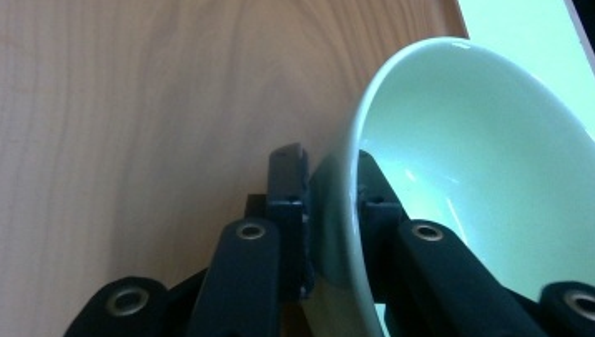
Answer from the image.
For this image, determine the depth of pixel x=90, y=201. Give it in cm. Answer in JSON. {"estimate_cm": 10.7}
How far off is pixel x=157, y=171 from pixel x=73, y=14? Give it in cm. Answer in JSON. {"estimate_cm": 6.3}
Give me the direct distance from pixel x=283, y=200 to pixel x=100, y=238. Give it in cm. Answer in JSON. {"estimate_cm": 6.2}
Estimate the extra distance from the camera to pixel x=225, y=123 compared with pixel x=100, y=238. Give it in cm. Answer in JSON. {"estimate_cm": 3.3}
